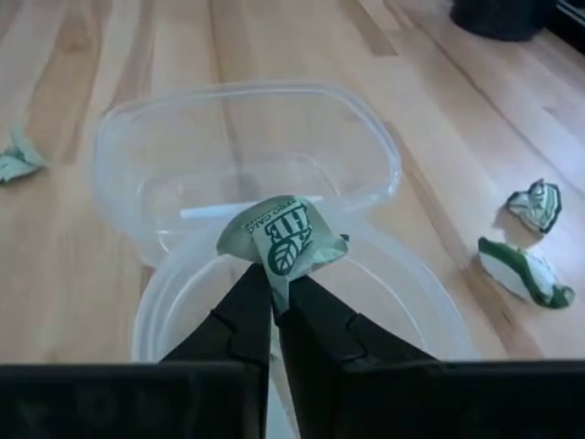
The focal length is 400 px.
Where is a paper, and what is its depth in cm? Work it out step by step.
Pixel: (277, 235)
Edges: (247, 209), (307, 273)
Size in the image = √((307 - 247)² + (273 - 209)²) = 88 px
Actual size ≈ 2.3 cm
Distance = focal length · actual size / size in the image = 400 · 2.3 / 88 = 10.5 cm
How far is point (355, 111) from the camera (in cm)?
29.7
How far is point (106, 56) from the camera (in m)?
0.330
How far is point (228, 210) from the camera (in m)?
0.228
